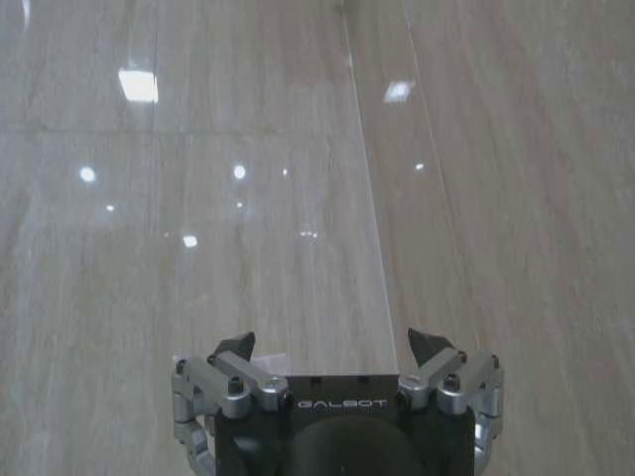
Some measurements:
The spot at pixel 185,309 lies at roughly 54.9 centimetres from the camera.
The straight-line distance between the spot at pixel 153,425 and the spot at pixel 185,309 is 14.2 centimetres.
The distance between the lens and the spot at pixel 522,342 is 31.6 centimetres.
In this image, the depth of the spot at pixel 153,425 is roughly 48.1 centimetres.
The depth of the spot at pixel 344,146 exceeds that of the spot at pixel 57,381 by 23.3 centimetres.
